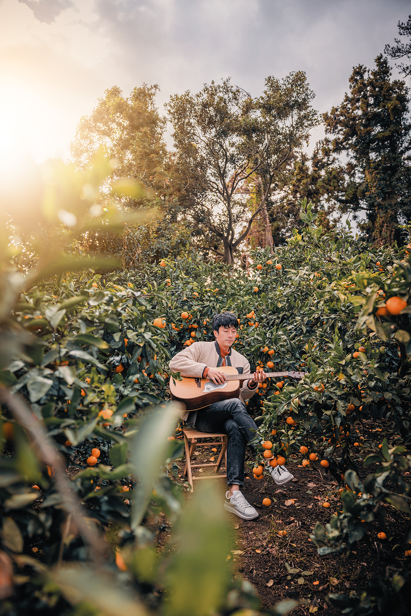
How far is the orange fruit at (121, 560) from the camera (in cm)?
63.6
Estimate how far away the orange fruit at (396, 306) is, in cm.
90.9
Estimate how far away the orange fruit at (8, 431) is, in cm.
74.5
